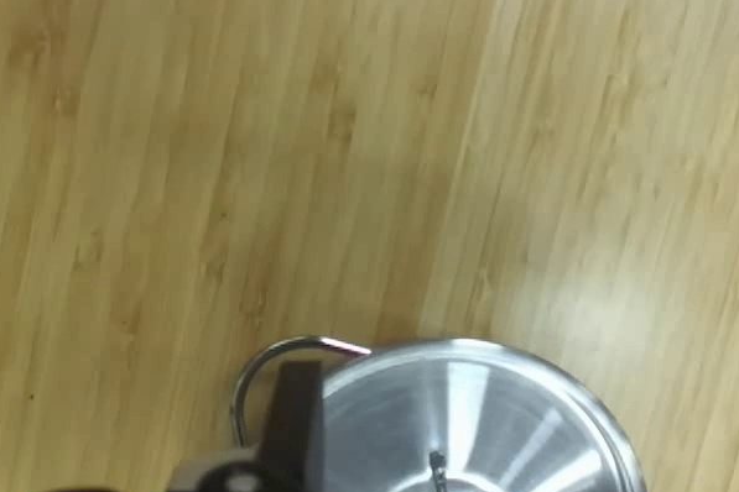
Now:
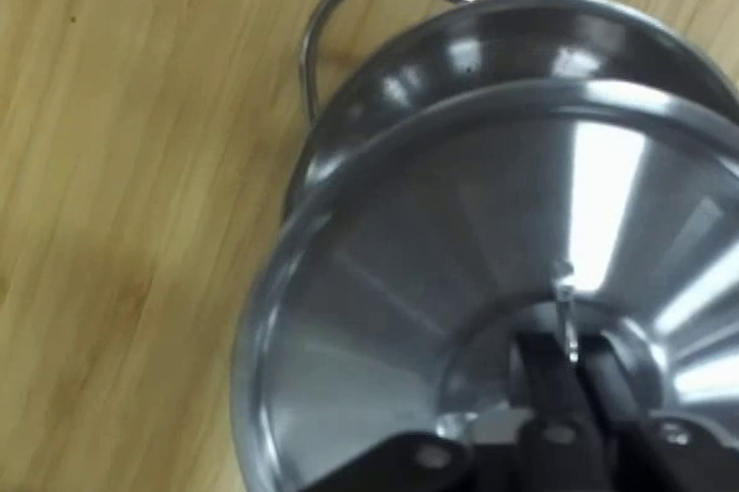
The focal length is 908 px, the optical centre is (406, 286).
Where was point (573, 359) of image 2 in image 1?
moved
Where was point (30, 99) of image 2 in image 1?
[4, 468]
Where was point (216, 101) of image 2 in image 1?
[163, 441]
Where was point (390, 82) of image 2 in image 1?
hidden
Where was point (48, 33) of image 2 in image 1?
[12, 413]
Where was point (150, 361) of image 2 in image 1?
out of view
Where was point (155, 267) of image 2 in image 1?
out of view
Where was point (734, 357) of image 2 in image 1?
out of view
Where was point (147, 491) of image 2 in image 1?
out of view
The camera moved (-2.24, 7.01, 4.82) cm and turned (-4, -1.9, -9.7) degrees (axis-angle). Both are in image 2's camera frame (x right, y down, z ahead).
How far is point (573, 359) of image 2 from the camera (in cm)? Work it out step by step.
Same point in image 1: it moved, so can't triangulate
Depth by eye ≈ 15.7 cm
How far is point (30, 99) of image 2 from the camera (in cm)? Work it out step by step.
Same point in image 1: (4, 468)
Lens distortion: small
Without the rotation = (4, 468) rotated by (4, 1.9, 9.7) degrees = (24, 335)
Shift in y = 335 - 99 = 236 px
Pixels from centre = 335 - 286 = 49 px
Depth = (focal length * move down - pixels from centre * move ahead) / shift = (908 * 7.01 - 49 * 4.82) / 236 = (6365.08 - 236.18) / 236 = 6128.9 / 236 = 26.0 cm
